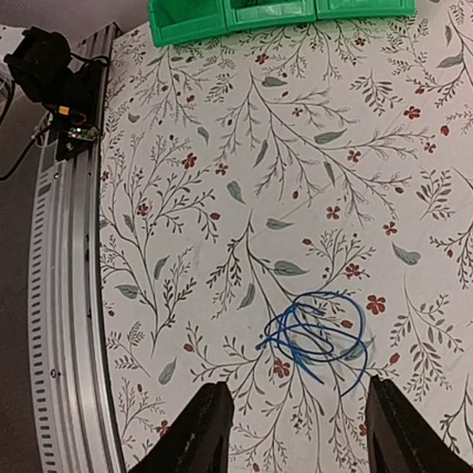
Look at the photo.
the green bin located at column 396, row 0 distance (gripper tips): 43.9 centimeters.
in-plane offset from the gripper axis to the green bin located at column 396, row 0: Right: 12.6 centimeters / up: 14.1 centimeters.
